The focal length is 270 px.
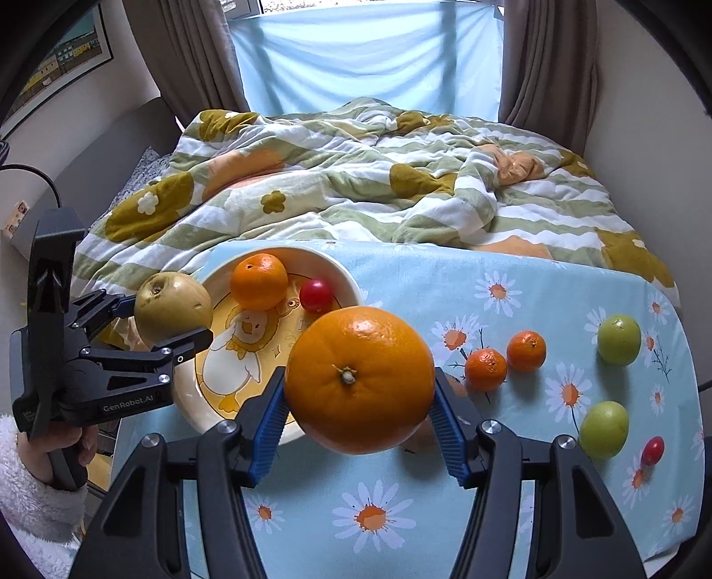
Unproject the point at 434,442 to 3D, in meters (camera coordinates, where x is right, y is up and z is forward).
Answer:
(0.055, -0.098, 0.172)

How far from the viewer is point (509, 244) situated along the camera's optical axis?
0.488 m

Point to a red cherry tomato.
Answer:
(653, 450)

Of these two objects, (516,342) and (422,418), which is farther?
(516,342)

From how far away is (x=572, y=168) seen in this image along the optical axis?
662 mm

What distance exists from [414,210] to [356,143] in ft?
1.275

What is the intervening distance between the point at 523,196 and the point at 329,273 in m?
0.676

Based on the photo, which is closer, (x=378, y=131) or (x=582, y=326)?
(x=582, y=326)

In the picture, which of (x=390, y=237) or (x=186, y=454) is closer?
(x=186, y=454)

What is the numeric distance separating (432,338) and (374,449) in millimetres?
169

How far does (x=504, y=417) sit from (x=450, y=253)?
183 millimetres

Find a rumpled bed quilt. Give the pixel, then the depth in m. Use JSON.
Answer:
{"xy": [356, 178], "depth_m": 0.639}

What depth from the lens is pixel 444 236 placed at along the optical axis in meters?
0.480

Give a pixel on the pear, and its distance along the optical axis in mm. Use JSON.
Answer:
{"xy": [172, 307], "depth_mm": 167}

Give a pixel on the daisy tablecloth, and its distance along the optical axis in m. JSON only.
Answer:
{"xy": [512, 276], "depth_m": 0.267}

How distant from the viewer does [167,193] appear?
0.631m

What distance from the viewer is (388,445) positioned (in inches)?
3.40

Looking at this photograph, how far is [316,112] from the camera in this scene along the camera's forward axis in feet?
3.890

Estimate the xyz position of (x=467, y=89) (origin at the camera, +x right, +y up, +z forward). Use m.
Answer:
(0.551, 1.072, 0.966)

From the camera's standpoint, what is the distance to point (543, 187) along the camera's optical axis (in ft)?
2.034

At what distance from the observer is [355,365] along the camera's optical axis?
0.085 meters

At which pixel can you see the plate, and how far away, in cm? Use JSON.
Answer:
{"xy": [342, 273], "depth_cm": 24.5}
